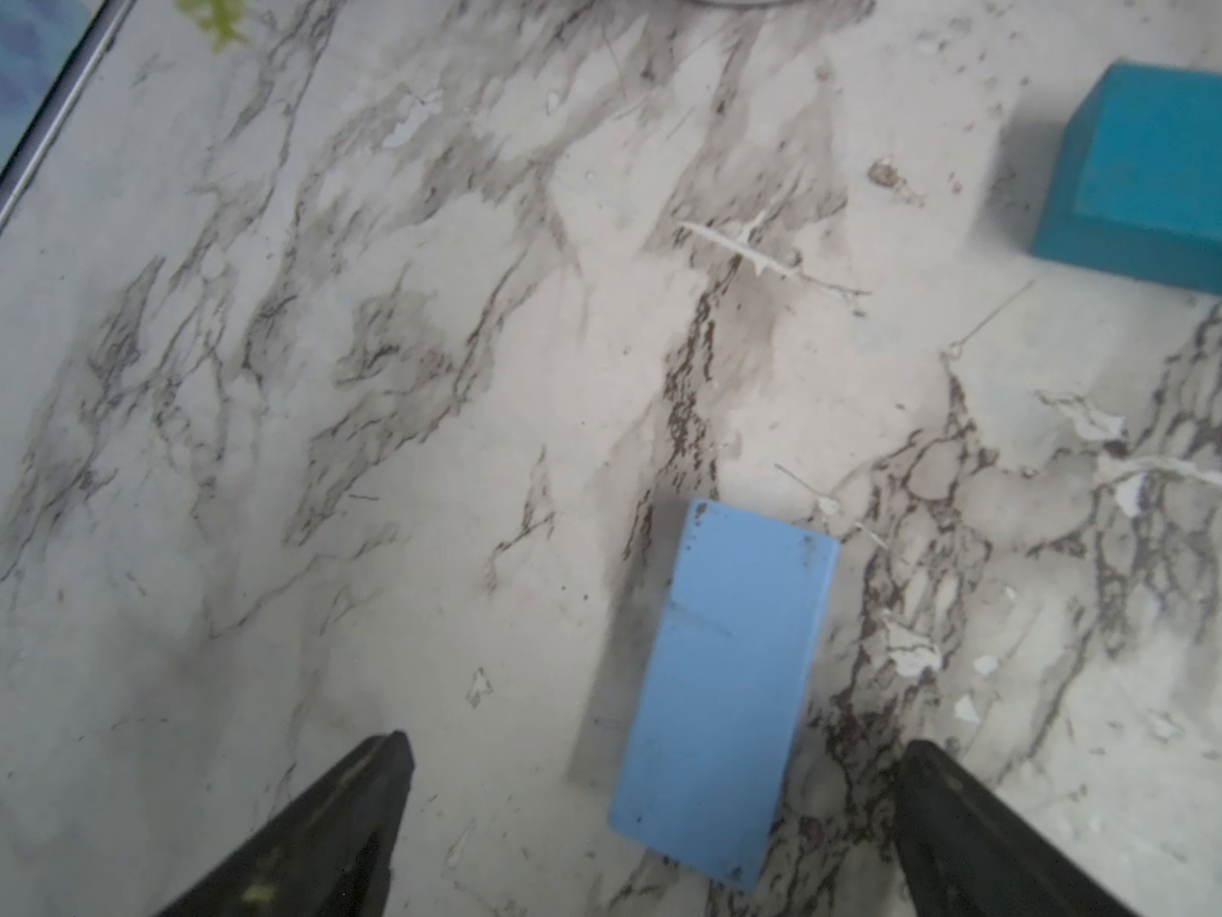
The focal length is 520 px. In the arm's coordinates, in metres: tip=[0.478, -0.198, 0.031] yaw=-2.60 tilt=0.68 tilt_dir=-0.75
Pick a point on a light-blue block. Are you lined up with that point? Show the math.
Light-blue block: at (731, 666)
Where the gripper would land, going straight down: (644, 755)
Offset right in the image ≈ 0.017 m
Offset up in the image ≈ 0.015 m
Image right, in the arm's axes = (cos(yaw), sin(yaw)) = (cos(-2.60), sin(-2.60)) = (-0.857, -0.516)
Image up, in the arm's axes = (-sin(yaw), cos(yaw)) = (0.516, -0.857)
Move = offset right * image right + offset up * image up = 0.017 * (-0.857, -0.516) + 0.015 * (0.516, -0.857) = (-0.007, -0.022) m
New position = tip + move = (0.478, -0.198) + (-0.007, -0.022) = (0.471, -0.220) m
Length of the move = sqrt((-0.007)^2 + (-0.022)^2) = 0.023 m
Lined up (within 0.02 m)? 0.023 >= 0.02, so no
